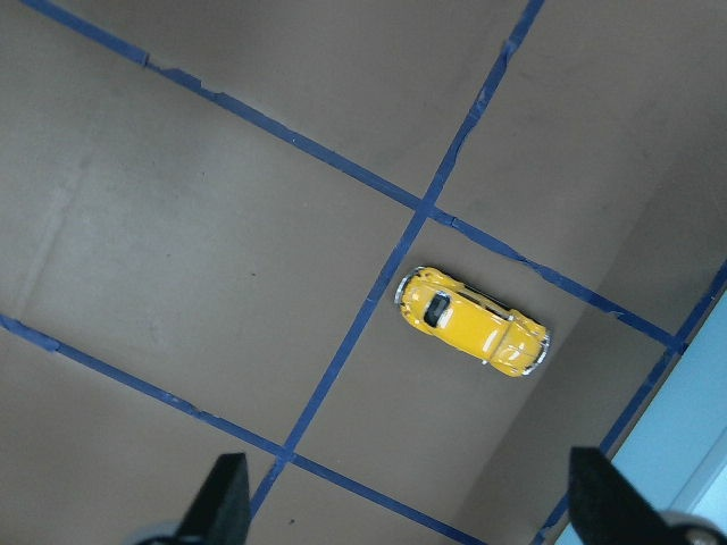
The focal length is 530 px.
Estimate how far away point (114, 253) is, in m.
0.416
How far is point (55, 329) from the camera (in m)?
0.429
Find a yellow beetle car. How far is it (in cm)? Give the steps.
Position in the image: (443, 307)
Edge pixels: (398, 285), (543, 358)
Apparent size = √((543 - 398)² + (358 - 285)²) = 162 px
Physical size ≈ 13.0 cm
Distance from the camera = focal length · physical size / apparent size = 530 · 13.0 / 162 = 42.5 cm
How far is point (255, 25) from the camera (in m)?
0.381
